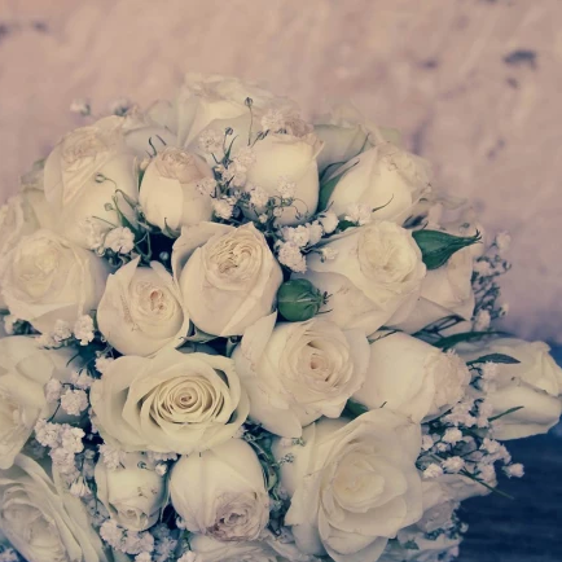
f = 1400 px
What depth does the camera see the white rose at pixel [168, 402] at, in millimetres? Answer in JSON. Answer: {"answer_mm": 514}
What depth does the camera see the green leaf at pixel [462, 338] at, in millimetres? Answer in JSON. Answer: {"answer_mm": 571}
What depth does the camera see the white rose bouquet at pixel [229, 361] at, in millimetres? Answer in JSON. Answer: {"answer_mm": 517}
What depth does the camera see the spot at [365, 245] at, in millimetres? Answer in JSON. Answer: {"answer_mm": 528}
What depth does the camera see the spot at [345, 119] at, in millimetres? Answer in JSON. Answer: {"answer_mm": 607}
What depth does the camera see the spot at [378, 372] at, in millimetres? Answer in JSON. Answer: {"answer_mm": 536}
